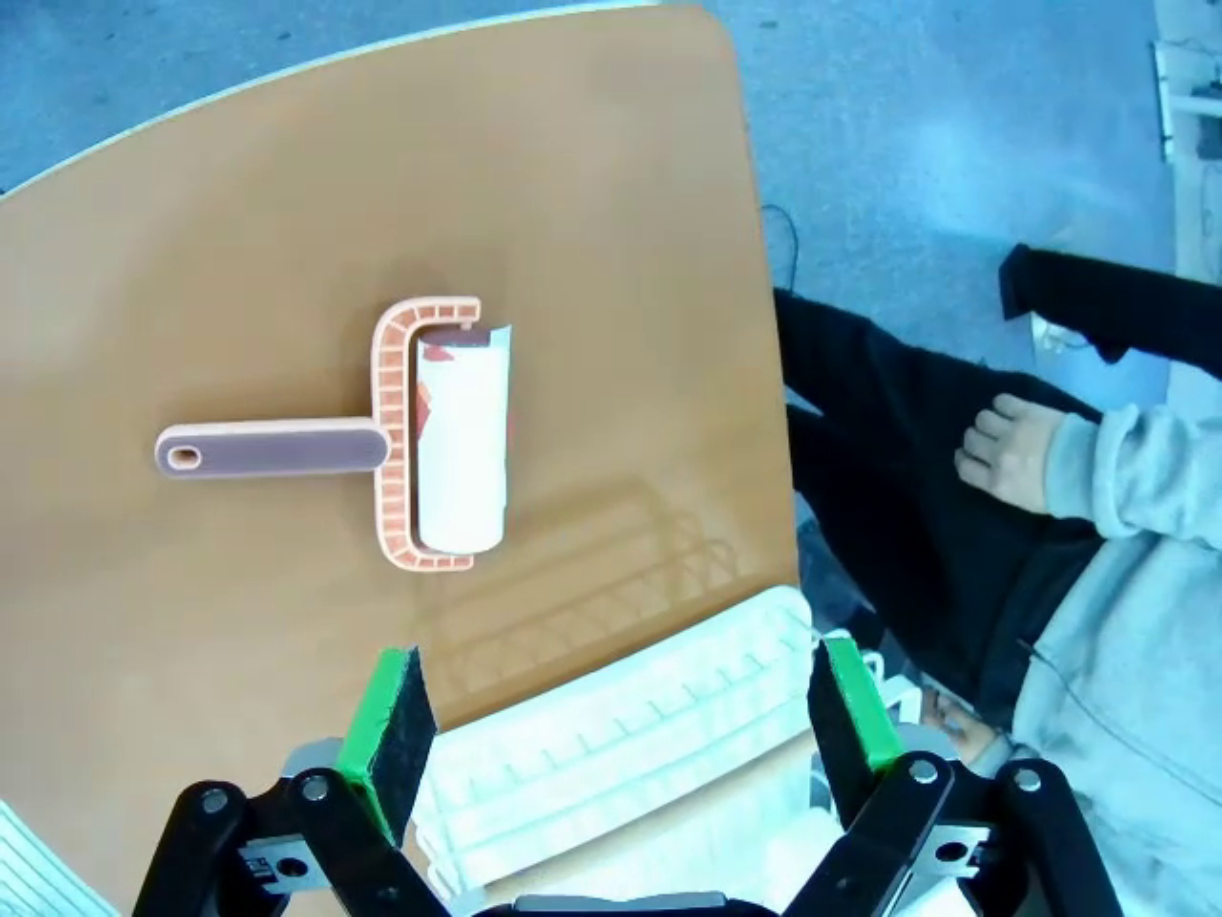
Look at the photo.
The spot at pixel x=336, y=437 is 26 millimeters above the tabletop.
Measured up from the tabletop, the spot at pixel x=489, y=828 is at 65 millimeters.
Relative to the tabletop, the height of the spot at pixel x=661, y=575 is 0 millimeters.
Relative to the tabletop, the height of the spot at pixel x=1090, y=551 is 95 millimeters.
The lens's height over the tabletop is 336 millimeters.
